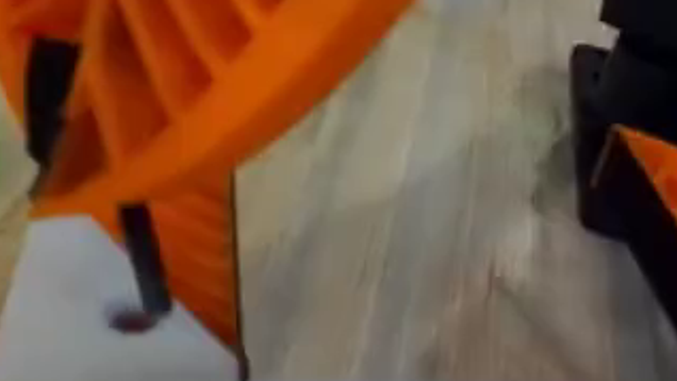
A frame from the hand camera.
### How far is point (624, 122) from me, looking through this camera? No need to be exact. Answer in a sentence.
The z-distance from the camera to point (624, 122) is 48 centimetres.

### What is the distance between the camera and point (18, 365)? No need to be exact. Answer in a sentence.
Point (18, 365) appears at a camera distance of 9 centimetres.

### how much deeper in the frame is point (388, 133) than point (352, 318)
No need to be exact. Answer in a sentence.
Depth-wise, point (388, 133) exceeds point (352, 318) by 11 centimetres.

### Can you tell how far point (505, 301) is from the camera? No need to be exact. Answer in a sentence.
Point (505, 301) is at a depth of 40 centimetres.

### How far is point (620, 288) from where the picture was taken? No need to be exact. Answer in a sentence.
As far as I can tell, point (620, 288) is 42 centimetres from the camera.

### How far is point (105, 75) from me, looking through this camera? No need to be exact. Answer in a sentence.
Relative to the camera, point (105, 75) sits at a depth of 11 centimetres.

### Distance of point (620, 288) relative to point (18, 365)? No need to be exact. Answer in a sentence.
The distance separating point (18, 365) and point (620, 288) is roughly 37 centimetres.

